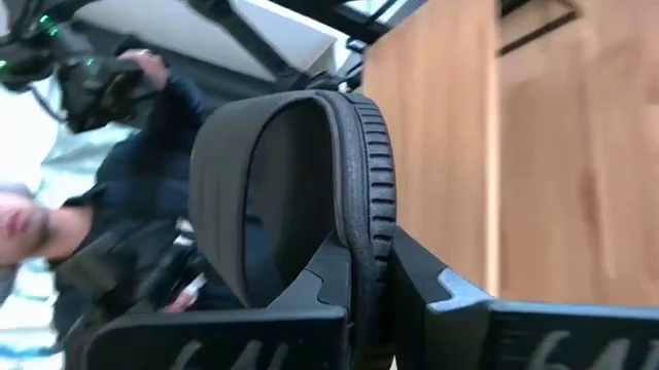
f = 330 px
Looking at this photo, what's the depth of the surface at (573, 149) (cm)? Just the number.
34.3
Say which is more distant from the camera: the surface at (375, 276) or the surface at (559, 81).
surface at (559, 81)
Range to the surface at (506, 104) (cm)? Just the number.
42.3
